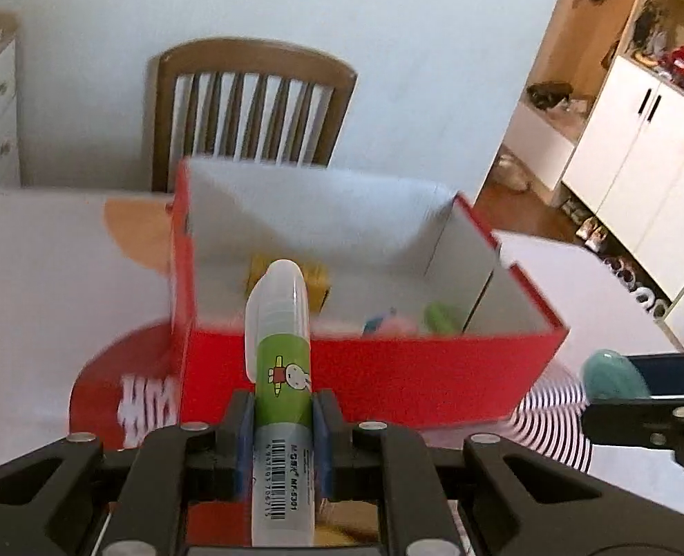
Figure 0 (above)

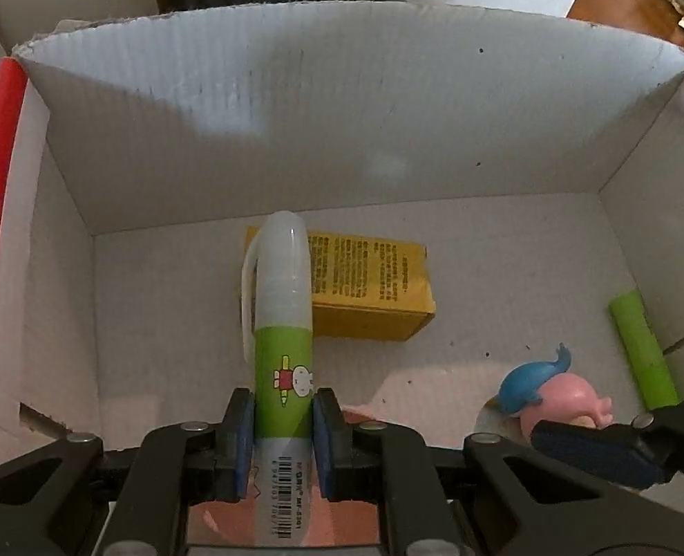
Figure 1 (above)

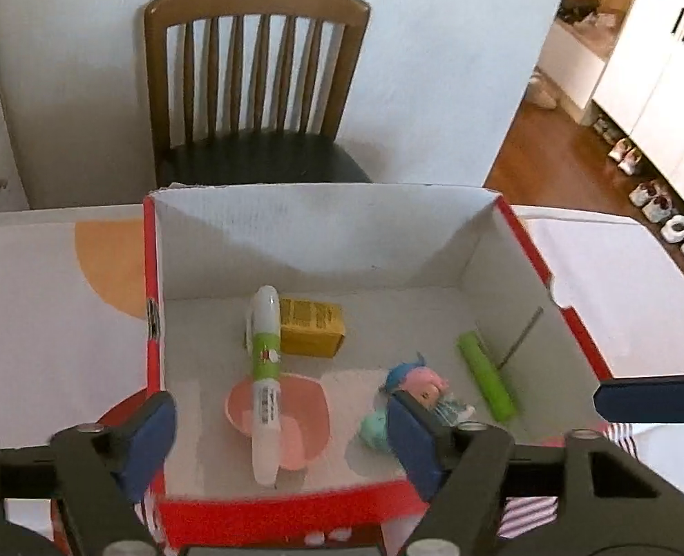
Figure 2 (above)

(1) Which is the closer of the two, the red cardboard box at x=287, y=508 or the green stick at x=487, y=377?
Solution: the red cardboard box
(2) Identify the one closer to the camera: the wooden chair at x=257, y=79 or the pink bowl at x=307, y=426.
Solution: the pink bowl
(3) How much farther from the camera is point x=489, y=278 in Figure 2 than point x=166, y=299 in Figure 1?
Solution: 221 mm
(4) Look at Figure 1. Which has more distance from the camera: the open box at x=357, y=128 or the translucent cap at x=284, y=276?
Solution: the open box
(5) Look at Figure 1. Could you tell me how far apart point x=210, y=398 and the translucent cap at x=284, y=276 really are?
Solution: 64 mm
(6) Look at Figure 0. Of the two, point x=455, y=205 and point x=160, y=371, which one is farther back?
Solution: point x=455, y=205
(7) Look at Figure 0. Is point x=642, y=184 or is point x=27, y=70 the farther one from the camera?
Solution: point x=642, y=184
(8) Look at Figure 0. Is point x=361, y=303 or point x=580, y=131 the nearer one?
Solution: point x=361, y=303
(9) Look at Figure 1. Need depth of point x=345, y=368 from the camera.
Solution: 205 mm
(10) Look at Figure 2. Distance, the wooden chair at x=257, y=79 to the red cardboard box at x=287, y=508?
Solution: 988 mm
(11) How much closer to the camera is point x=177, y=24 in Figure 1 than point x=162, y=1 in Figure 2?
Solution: 641 mm
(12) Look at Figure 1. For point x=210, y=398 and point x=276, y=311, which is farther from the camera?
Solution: point x=210, y=398
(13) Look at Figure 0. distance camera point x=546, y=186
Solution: 2794 mm
